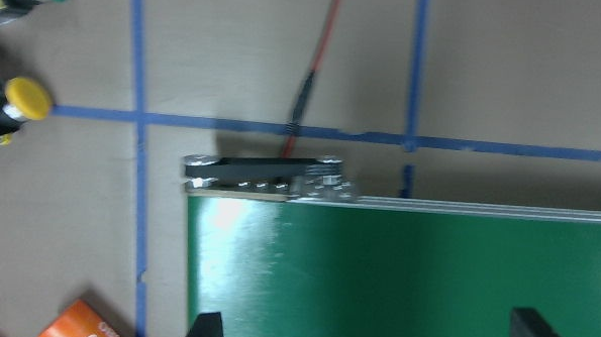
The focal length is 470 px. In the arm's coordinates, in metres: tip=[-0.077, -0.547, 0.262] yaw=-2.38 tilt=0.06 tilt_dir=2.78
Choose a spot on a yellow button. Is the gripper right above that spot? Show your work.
Yellow button: pixel (25, 94)
Going straight down, the gripper lands at: (335, 175)
Gap right in the image ≈ -0.251 m
Gap up in the image ≈ 0.071 m
Image right, in the arm's axes = (cos(yaw), sin(yaw)) = (cos(-2.38), sin(-2.38)) = (-0.724, -0.690)
Image up, in the arm's axes = (-sin(yaw), cos(yaw)) = (0.690, -0.724)
Move = gap right * image right + gap up * image up = -0.251 * (-0.724, -0.690) + 0.071 * (0.690, -0.724) = (0.231, 0.122) m
Goal = tip + move = (-0.077, -0.547) + (0.231, 0.122) = (0.154, -0.425) m
Distance to move = sqrt(0.231^2 + 0.122^2) = 0.261 m
Lined up (within 0.02 m)? 0.261 >= 0.02, so no
